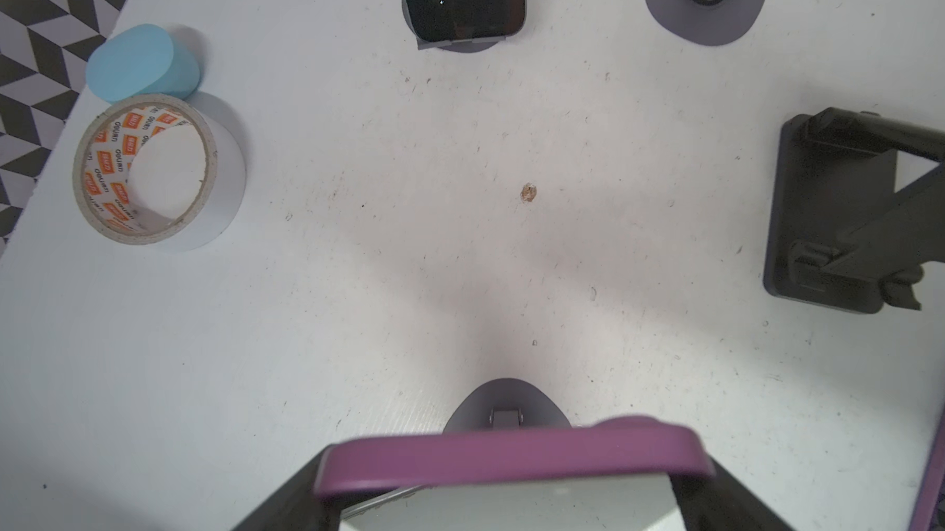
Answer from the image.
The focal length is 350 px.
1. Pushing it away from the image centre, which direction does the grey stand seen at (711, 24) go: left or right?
right
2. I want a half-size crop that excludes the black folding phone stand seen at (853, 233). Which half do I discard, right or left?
right
